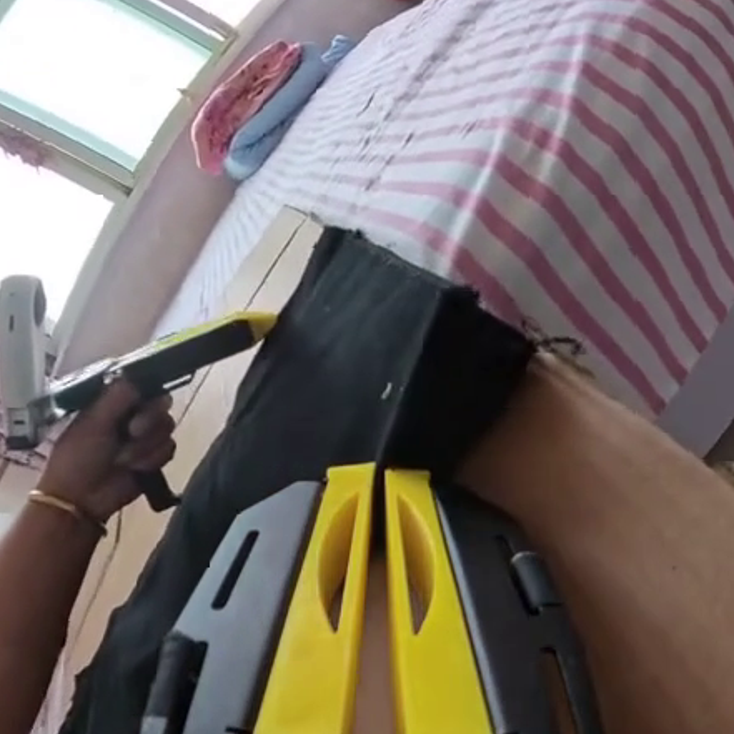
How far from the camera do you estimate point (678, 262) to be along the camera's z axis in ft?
1.587

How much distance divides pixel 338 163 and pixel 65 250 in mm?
2822

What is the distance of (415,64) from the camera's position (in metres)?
0.958

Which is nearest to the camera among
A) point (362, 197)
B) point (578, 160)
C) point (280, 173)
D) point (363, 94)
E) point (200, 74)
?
point (578, 160)

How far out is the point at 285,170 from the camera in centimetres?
160.5

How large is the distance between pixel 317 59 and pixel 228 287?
1.700 m

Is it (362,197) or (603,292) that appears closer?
(603,292)

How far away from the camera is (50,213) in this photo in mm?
2777

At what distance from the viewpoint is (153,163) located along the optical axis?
8.920 ft

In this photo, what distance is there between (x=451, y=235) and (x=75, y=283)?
125.31 inches

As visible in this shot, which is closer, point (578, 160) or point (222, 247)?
point (578, 160)

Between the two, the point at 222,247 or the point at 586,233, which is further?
the point at 222,247

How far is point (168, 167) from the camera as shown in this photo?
2.719m

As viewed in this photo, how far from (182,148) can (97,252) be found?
0.848 m

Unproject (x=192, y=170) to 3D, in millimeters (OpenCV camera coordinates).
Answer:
(-1072, -1269, 2753)

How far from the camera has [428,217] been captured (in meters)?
0.506

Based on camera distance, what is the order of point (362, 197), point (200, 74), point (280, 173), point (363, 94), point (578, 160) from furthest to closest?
point (200, 74)
point (280, 173)
point (363, 94)
point (362, 197)
point (578, 160)

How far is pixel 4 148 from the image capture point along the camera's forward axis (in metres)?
2.467

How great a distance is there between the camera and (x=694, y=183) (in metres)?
0.459

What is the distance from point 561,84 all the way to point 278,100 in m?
2.086

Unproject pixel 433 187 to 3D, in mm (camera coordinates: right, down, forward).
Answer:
(77, -215, 542)

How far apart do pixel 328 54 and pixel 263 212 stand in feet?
4.520

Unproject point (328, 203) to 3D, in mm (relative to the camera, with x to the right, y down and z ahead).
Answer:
(-70, -306, 862)
